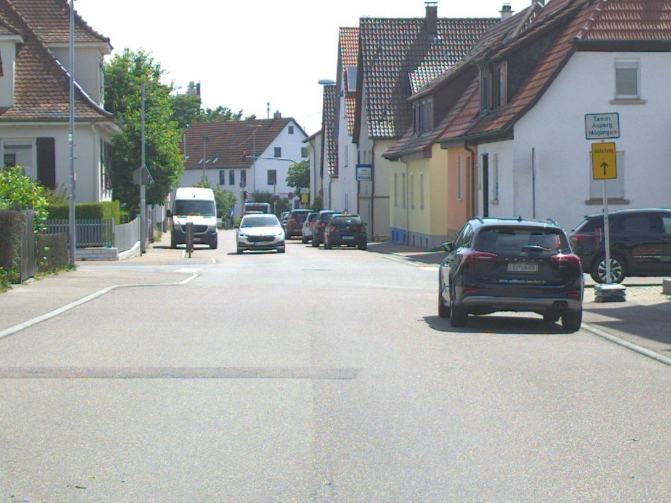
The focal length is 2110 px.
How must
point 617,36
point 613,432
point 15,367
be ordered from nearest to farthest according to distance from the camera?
point 613,432 → point 15,367 → point 617,36

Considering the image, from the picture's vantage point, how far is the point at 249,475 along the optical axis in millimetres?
12375

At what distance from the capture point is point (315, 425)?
15346 mm

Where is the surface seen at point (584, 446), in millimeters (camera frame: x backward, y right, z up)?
(-14326, 1692, -1317)

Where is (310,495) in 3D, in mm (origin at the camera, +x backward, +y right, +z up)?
(-11464, -137, -1318)

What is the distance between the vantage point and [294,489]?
11.8 meters

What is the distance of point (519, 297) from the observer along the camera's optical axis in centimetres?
2791

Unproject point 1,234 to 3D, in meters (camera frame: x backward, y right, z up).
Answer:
(-37.61, -5.92, 0.30)

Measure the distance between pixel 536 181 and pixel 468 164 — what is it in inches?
556

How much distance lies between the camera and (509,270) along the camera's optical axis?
27.9m

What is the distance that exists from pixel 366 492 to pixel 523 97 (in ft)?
174

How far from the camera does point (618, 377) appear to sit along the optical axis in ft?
67.5

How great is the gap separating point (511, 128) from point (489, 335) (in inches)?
1349

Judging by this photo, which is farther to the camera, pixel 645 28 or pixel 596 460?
pixel 645 28

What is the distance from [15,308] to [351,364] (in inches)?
438

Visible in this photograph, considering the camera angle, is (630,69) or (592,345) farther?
(630,69)

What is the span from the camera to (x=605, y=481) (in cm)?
1237

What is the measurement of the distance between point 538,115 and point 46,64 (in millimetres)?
17980

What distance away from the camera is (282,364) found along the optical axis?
69.9 feet

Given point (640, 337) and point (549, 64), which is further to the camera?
point (549, 64)

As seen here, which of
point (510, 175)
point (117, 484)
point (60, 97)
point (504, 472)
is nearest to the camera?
point (117, 484)

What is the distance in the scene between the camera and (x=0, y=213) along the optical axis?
37.6 meters

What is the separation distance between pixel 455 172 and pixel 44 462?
66854 millimetres
